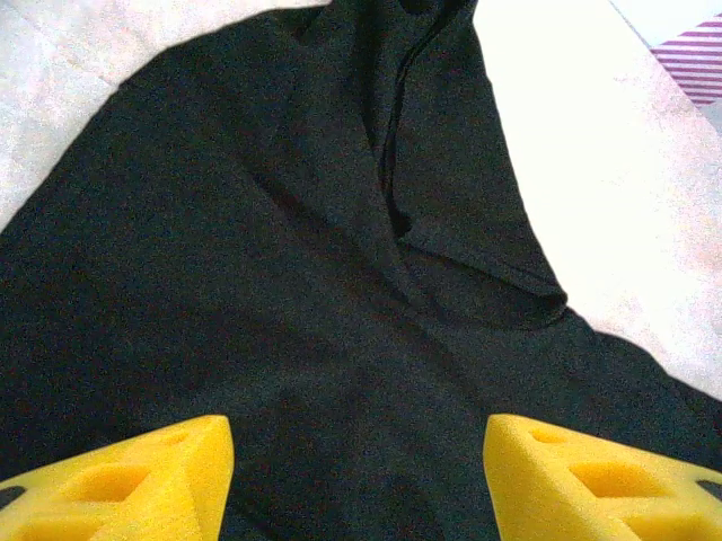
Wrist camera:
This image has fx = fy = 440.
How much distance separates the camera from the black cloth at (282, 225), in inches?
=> I'd estimate 7.0 in.
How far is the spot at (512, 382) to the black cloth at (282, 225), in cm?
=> That's roughly 14.7 cm.
